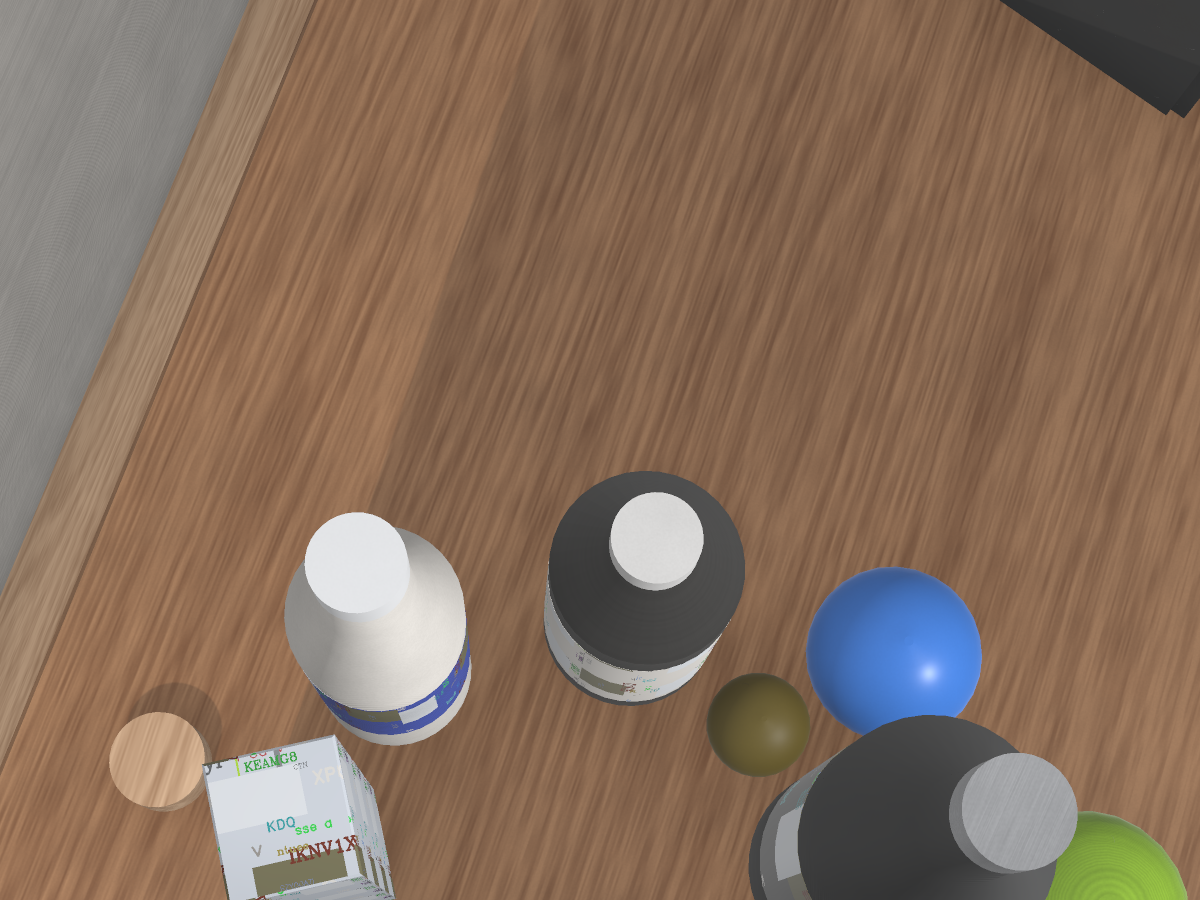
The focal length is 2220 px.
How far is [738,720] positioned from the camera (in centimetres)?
83.5

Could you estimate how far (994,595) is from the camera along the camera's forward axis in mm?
889

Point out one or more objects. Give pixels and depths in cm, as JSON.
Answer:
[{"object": "ball", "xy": [758, 724], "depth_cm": 83.3}]

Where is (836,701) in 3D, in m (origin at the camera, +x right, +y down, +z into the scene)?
(0.089, 0.094, 0.831)

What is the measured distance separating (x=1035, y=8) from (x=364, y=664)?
0.429 meters

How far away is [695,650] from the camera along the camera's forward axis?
0.758 m

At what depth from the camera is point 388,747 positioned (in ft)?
2.838

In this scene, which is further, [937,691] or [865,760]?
[937,691]

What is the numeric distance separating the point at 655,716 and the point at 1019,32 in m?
0.332

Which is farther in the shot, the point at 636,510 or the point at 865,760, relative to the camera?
the point at 636,510

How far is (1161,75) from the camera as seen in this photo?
3.003 ft

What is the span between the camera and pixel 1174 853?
868 millimetres

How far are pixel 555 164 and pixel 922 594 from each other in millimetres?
242

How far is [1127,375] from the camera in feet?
2.993

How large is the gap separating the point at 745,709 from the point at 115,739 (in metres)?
0.239

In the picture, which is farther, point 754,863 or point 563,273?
point 563,273

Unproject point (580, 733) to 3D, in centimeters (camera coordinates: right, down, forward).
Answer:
(-0.8, 11.1, 86.9)

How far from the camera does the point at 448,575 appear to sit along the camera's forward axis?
73.4 cm
